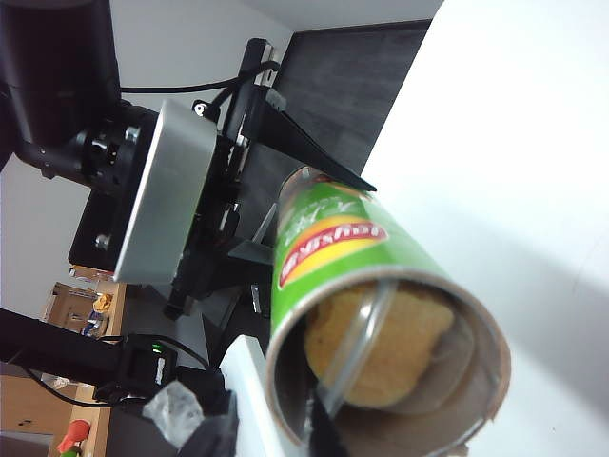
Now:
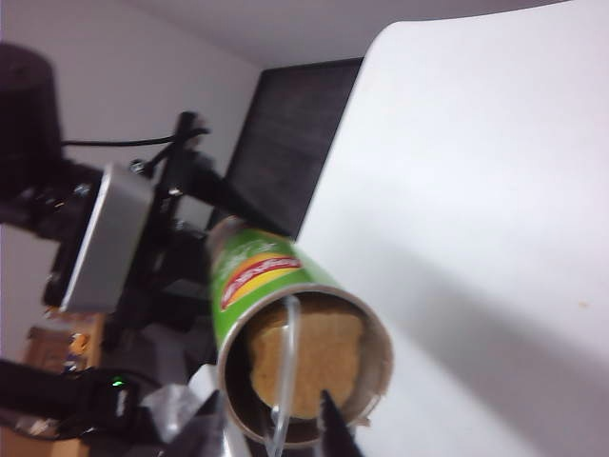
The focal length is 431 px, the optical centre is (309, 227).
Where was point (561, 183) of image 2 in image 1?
out of view
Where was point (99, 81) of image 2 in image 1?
[128, 38]
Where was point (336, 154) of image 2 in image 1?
[395, 121]
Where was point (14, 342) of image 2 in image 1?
[40, 296]
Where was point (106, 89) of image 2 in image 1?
[134, 47]
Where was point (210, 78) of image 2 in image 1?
[240, 39]
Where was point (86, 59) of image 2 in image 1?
[115, 15]
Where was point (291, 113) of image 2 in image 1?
[322, 80]
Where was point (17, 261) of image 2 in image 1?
[44, 217]
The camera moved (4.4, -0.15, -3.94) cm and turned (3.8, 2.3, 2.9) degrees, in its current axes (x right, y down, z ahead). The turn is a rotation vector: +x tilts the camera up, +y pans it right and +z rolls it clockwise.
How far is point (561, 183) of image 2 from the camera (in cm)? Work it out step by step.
Same point in image 1: out of view, so can't triangulate
Depth ≈ 30.3 cm
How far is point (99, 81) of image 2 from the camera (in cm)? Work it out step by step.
Same point in image 1: (128, 38)
Lens distortion: small
Corrected for the turn = (128, 38) rotated by (-3.8, -2.3, -2.9) degrees = (104, 78)
Parallax in x = 104 − 99 = 5 px, too small to triangulate
Depth ≈ 287.6 cm
